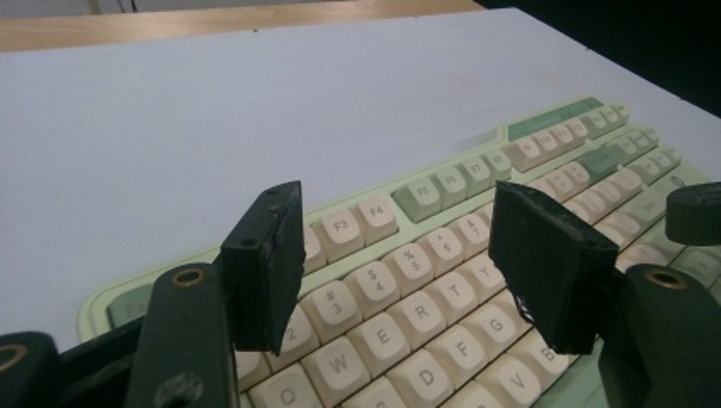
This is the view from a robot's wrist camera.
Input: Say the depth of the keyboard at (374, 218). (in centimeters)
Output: The camera is 16 cm from the keyboard at (374, 218).
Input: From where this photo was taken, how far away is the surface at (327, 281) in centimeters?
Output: Roughly 14 cm from the viewpoint.
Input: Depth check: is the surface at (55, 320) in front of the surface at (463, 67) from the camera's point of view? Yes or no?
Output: Yes
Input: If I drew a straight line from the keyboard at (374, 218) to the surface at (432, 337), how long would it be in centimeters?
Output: It comes to 5 cm.
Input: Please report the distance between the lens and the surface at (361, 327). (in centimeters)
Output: I'd estimate 13 cm.
